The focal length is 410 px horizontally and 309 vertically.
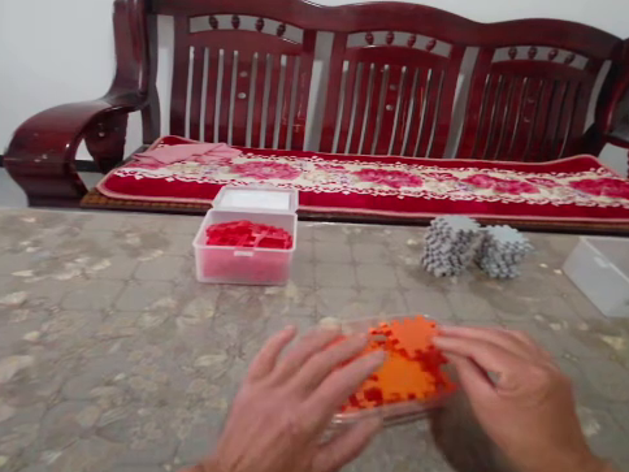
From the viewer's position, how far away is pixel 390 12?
109.0 centimetres

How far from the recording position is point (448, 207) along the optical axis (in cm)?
101.7

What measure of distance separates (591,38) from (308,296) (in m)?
1.471

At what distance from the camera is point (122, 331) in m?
0.480

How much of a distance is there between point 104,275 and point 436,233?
1.441 ft

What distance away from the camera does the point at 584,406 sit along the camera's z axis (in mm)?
453

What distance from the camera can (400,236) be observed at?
68.0cm

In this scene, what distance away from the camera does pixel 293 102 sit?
1278 millimetres

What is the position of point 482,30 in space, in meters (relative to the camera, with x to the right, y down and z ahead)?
(0.546, -0.877, 1.153)

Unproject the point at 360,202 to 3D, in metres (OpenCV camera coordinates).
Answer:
(0.108, -0.108, 0.961)

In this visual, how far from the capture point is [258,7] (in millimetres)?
1096

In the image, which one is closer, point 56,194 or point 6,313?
point 6,313

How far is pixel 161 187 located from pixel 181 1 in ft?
2.547

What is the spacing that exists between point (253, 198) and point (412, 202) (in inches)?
19.73

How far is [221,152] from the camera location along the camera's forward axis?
4.163ft

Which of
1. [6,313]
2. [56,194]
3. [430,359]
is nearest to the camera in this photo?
[430,359]

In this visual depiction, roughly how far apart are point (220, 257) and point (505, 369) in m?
0.327

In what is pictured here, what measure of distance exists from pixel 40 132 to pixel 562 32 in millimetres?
1561

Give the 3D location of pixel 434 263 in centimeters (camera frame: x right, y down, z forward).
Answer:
(17.1, 4.9, 59.7)

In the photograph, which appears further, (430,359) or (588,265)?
(588,265)

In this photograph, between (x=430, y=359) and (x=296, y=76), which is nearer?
(x=430, y=359)

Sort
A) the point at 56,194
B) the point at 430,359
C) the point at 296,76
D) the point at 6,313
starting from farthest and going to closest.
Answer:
the point at 296,76, the point at 56,194, the point at 6,313, the point at 430,359

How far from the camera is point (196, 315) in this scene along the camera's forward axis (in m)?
0.506
